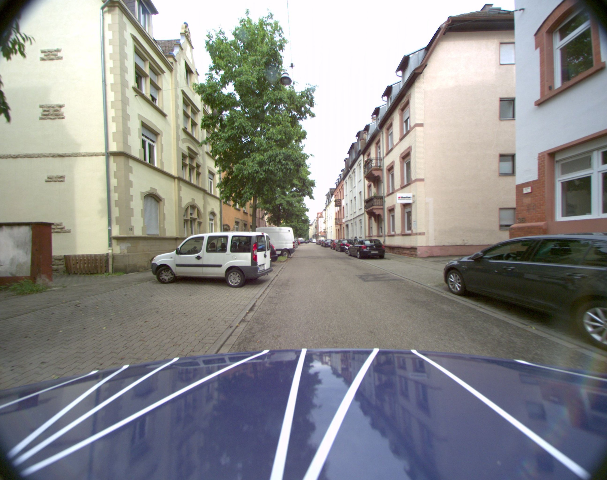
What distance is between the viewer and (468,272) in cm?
469

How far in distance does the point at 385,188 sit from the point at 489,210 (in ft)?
23.9

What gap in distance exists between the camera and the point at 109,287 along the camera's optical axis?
7.37m

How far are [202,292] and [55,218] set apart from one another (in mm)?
8555

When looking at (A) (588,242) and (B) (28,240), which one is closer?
(A) (588,242)

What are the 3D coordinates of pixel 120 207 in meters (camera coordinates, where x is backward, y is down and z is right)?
(-9.33, -1.52, -8.07)

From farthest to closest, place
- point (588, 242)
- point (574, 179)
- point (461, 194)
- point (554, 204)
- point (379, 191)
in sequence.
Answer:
point (379, 191), point (461, 194), point (554, 204), point (574, 179), point (588, 242)

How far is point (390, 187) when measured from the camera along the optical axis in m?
17.7

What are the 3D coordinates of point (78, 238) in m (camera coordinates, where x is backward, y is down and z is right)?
(-9.38, -0.15, -9.96)

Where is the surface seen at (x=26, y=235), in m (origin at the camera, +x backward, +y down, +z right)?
(-6.32, -0.21, -8.26)

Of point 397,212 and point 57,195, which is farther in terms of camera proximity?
point 397,212

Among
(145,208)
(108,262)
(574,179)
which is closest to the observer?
(574,179)

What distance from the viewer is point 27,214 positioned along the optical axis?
9364 mm

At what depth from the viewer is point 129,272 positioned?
9543 mm

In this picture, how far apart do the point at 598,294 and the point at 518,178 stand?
594 centimetres

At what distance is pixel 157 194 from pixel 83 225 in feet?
11.1

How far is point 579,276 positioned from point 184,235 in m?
16.2

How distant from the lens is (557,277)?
3.07m

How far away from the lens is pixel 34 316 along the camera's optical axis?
4.62m

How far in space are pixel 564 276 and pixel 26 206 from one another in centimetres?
1720

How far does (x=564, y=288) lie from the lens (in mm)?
2918

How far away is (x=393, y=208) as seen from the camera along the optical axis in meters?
16.6

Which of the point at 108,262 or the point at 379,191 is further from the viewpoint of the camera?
the point at 379,191
